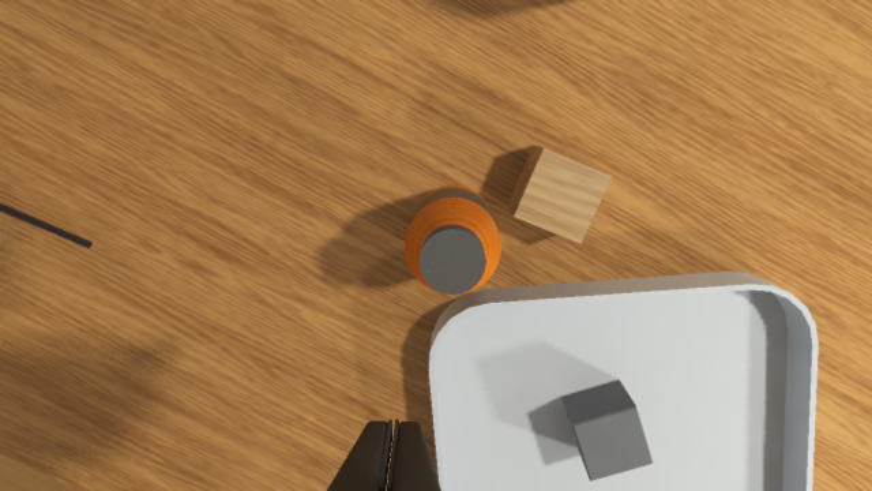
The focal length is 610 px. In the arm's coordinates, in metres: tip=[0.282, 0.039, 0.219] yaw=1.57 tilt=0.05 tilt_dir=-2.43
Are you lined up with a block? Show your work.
Block: pixel (557, 194)
Going straight down, the gripper lands at: (422, 283)
Offset right in the image ≈ 0.071 m
Offset up in the image ≈ 0.043 m
Image right, in the arm's axes = (cos(yaw), sin(yaw)) = (cos(1.57), sin(1.57)) = (0.001, 1.000)
Image up, in the arm's axes = (-sin(yaw), cos(yaw)) = (-1.000, 0.001)
Move = offset right × image right + offset up × image up = 0.071 × (0.001, 1.000) + 0.043 × (-1.000, 0.001) = (-0.043, 0.071) m
New position = tip + move = (0.282, 0.039) + (-0.043, 0.071) = (0.239, 0.110) m
Distance to move = √((-0.043)² + 0.071²) = 0.083 m
Lined up (within 0.02 m)? 0.083 ≥ 0.02, so no
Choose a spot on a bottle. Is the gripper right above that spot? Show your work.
Bottle: pixel (453, 240)
Going straight down, the gripper lands at: (422, 283)
Offset right in the image ≈ 0.015 m
Offset up in the image ≈ 0.029 m
Image right, in the arm's axes = (cos(yaw), sin(yaw)) = (cos(1.57), sin(1.57)) = (0.001, 1.000)
Image up, in the arm's axes = (-sin(yaw), cos(yaw)) = (-1.000, 0.001)
Move = offset right × image right + offset up × image up = 0.015 × (0.001, 1.000) + 0.029 × (-1.000, 0.001) = (-0.029, 0.015) m
New position = tip + move = (0.282, 0.039) + (-0.029, 0.015) = (0.253, 0.054) m
Distance to move = √((-0.029)² + 0.015²) = 0.033 m
Lined up (within 0.02 m)? 0.033 ≥ 0.02, so no
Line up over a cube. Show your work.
Cube: pixel (606, 430)
Going straight down, the gripper lands at: (422, 283)
Offset right in the image ≈ 0.106 m
Offset up in the image ≈ -0.094 m
Image right, in the arm's axes = (cos(yaw), sin(yaw)) = (cos(1.57), sin(1.57)) = (0.001, 1.000)
Image up, in the arm's axes = (-sin(yaw), cos(yaw)) = (-1.000, 0.001)
Move = offset right × image right + offset up × image up = 0.106 × (0.001, 1.000) + (-0.094) × (-1.000, 0.001) = (0.094, 0.106) m
New position = tip + move = (0.282, 0.039) + (0.094, 0.106) = (0.376, 0.145) m
Distance to move = √(0.094² + 0.106²) = 0.142 m
Lined up before the move (within 0.02 m)? 0.142 ≥ 0.02, so no
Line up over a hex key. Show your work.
Hex key: pixel (45, 225)
Going straight down, the gripper lands at: (422, 283)
Offset right in the image ≈ -0.237 m
Offset up in the image ≈ 0.014 m
Image right, in the arm's axes = (cos(yaw), sin(yaw)) = (cos(1.57), sin(1.57)) = (0.001, 1.000)
Image up, in the arm's axes = (-sin(yaw), cos(yaw)) = (-1.000, 0.001)
Move = offset right × image right + offset up × image up = -0.237 × (0.001, 1.000) + 0.014 × (-1.000, 0.001) = (-0.014, -0.237) m
New position = tip + move = (0.282, 0.039) + (-0.014, -0.237) = (0.268, -0.198) m
Distance to move = √((-0.014)² + (-0.237)²) = 0.237 m
Lined up before the move (within 0.02 m)? 0.237 ≥ 0.02, so no
